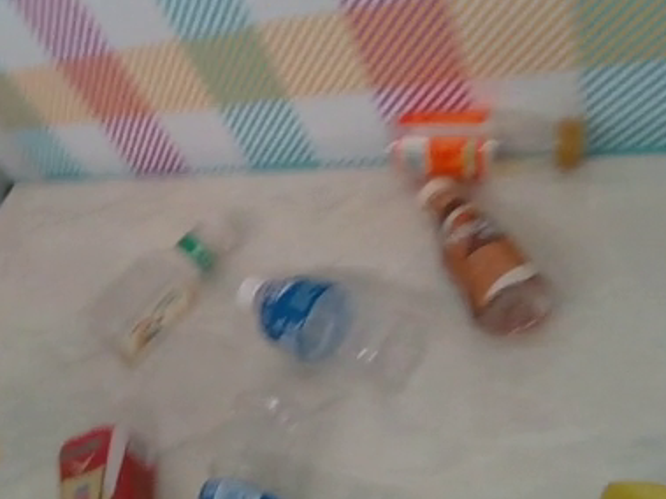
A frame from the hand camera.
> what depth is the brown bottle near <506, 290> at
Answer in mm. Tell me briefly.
I'd estimate 471 mm.
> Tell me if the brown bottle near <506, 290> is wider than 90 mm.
No
